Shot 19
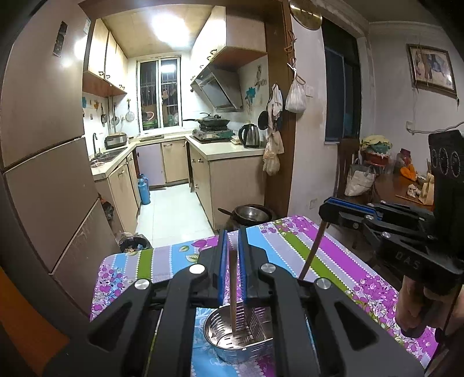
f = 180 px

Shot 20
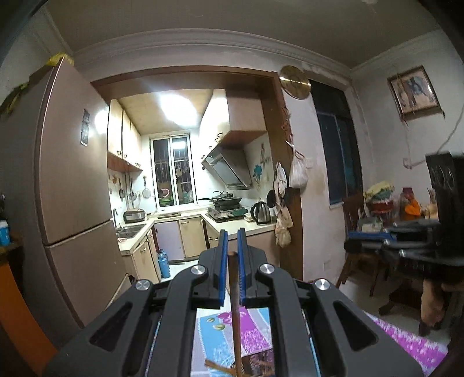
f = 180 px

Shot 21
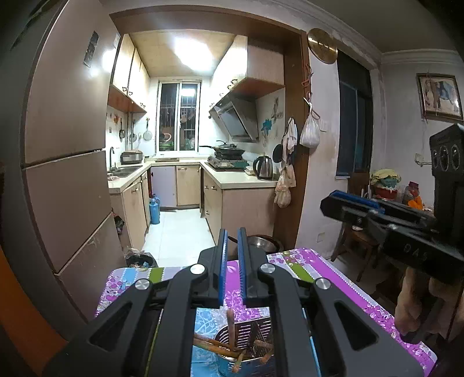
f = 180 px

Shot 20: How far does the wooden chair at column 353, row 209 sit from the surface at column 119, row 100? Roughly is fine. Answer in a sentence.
The distance is about 2.8 m.
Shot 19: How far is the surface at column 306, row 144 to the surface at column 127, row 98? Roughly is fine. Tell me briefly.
About 2.8 m apart.
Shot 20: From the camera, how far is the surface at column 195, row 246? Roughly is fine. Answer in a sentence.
The surface at column 195, row 246 sits about 2.8 m away.
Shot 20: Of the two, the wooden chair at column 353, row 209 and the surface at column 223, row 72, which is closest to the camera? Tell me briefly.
The surface at column 223, row 72.
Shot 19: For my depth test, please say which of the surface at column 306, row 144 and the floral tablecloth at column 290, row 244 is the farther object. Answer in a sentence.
It's the surface at column 306, row 144.
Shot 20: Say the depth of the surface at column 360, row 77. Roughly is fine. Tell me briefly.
Around 1.5 m.
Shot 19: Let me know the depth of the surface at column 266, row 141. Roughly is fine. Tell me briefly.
Close to 1.5 m.
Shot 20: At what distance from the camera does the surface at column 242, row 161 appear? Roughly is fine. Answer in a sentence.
I'd say 2.1 m.
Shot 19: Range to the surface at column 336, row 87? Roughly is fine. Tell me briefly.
Maybe 1.3 m.
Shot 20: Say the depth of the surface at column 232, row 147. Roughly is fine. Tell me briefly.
Roughly 2.1 m.
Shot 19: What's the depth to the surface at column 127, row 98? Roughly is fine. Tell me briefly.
Approximately 2.3 m.
